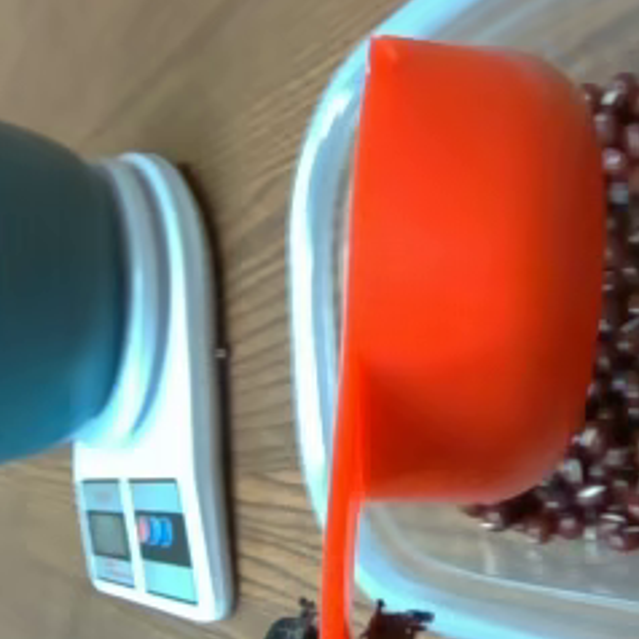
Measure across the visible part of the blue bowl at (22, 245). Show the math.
Physical span ≈ 13.8 cm
Opposite edges: (21, 130), (21, 455)
Span in the image = 455 − 130 = 325 px
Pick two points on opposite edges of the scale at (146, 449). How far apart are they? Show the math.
Physical span ≈ 21.5 cm
Opposite edges: (135, 154), (156, 607)
Span in the image = √((156 − 135)² + (607 − 154)²) = 453 px
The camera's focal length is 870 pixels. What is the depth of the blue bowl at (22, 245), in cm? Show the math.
Depth = focal length × physical span / span in the image = 870 × 13.8 / 325 = 36.9 cm
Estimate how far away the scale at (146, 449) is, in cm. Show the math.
Depth = focal length × physical span / span in the image = 870 × 21.5 / 453 = 41.3 cm
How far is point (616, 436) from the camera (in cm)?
17.1
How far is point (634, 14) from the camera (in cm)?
15.3
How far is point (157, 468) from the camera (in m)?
0.394
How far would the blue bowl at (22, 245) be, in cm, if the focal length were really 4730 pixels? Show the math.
Depth = focal length × physical span / span in the image = 4730 × 13.8 / 325 = 200.8 cm
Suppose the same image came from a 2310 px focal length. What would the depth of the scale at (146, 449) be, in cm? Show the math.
Depth = focal length × physical span / span in the image = 2310 × 21.5 / 453 = 109.6 cm
